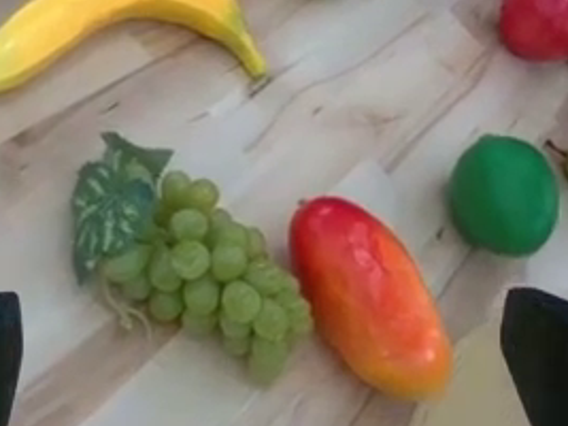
Which of the spot at 547,346 or the spot at 471,73 is the shorter distance from the camera?
The spot at 547,346.
Which of the spot at 39,222 or the spot at 245,7 is the shorter distance from the camera?
The spot at 39,222.
Which of the spot at 62,414 or the spot at 532,209 is the shorter distance from the camera?
The spot at 62,414.
What distance is the spot at 113,224 from the camera at? In cm, please.
~31.4 centimeters.
